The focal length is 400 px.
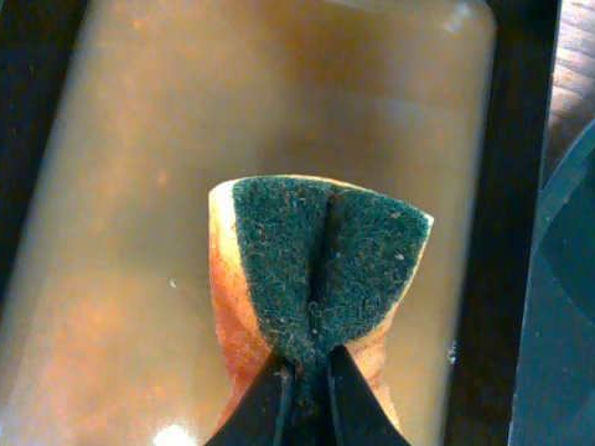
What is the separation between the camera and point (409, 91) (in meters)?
0.176

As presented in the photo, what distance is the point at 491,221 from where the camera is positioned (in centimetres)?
15.8

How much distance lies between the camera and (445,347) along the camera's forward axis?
165mm

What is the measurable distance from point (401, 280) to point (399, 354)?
0.086 metres

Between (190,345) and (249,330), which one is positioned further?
(190,345)

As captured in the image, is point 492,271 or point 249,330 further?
point 492,271

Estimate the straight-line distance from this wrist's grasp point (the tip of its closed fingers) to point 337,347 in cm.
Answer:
1.2

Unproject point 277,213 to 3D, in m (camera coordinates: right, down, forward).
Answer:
(-0.005, -0.002, 0.092)

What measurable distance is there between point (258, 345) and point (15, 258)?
0.121 meters

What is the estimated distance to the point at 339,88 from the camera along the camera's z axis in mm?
174

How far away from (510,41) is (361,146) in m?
0.079

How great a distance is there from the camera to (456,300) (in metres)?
0.167

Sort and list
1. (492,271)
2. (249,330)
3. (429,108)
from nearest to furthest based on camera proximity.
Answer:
(249,330) < (492,271) < (429,108)

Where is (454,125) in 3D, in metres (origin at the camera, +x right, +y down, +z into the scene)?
(0.069, -0.043, 0.176)

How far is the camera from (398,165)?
0.172m

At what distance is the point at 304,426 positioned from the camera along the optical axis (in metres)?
0.078

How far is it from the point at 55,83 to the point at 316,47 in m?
0.107

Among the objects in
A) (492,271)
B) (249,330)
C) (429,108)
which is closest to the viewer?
(249,330)

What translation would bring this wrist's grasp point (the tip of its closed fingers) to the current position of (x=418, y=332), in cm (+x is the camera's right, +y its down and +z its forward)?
(4.8, 1.1, 7.0)

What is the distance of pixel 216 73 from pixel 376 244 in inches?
4.59

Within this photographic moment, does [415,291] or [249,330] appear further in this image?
[415,291]

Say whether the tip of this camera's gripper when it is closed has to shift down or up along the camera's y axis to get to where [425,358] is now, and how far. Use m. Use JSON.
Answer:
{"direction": "down", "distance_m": 0.022}

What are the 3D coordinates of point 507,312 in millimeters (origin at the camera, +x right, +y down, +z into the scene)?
(74, 32, 140)

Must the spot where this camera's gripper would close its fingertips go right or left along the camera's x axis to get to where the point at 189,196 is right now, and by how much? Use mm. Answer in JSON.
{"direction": "left", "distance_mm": 45}

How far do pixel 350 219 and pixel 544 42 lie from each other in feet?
0.387

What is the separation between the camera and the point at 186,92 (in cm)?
16.8

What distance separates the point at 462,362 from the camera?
159mm
